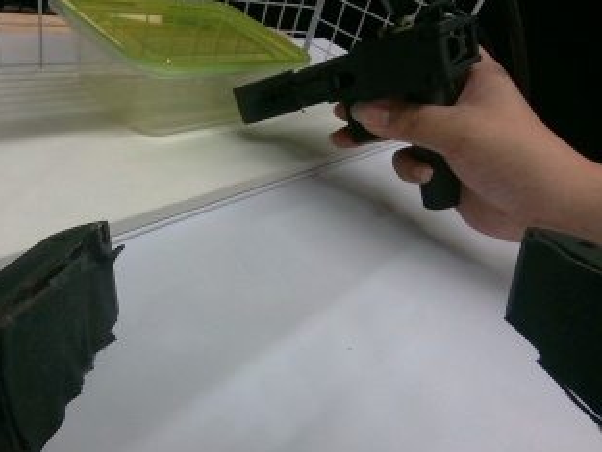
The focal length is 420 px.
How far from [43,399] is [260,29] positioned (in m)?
0.312

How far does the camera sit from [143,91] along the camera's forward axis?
0.224 metres

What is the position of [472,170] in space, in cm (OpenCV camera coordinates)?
(9.2, -3.0, 23.2)

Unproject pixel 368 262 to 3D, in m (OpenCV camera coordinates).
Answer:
(0.039, 0.022, 0.251)

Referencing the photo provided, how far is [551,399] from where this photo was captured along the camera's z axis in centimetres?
21.7

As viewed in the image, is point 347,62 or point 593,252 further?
point 347,62

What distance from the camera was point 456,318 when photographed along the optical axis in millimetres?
240

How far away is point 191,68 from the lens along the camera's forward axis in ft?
0.723

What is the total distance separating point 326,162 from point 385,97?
0.305 feet

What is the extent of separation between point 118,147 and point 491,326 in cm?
23.5

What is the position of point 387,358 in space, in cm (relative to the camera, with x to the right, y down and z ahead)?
(4.0, 6.2, 19.8)

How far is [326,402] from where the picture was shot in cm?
16.9

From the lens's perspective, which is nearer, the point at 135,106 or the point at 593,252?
the point at 593,252

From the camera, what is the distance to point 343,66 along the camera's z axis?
0.227m

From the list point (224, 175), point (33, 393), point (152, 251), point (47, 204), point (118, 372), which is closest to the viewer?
point (33, 393)

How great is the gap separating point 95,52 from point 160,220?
0.388ft

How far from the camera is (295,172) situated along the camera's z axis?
11.27 inches

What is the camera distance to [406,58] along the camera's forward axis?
0.707 ft

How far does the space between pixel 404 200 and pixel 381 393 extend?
0.586 ft

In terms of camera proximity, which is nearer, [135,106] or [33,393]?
[33,393]

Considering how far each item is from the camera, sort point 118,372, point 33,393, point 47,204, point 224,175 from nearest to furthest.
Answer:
point 33,393 < point 118,372 < point 47,204 < point 224,175

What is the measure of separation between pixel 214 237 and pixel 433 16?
0.531 ft

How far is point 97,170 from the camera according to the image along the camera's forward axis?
206mm
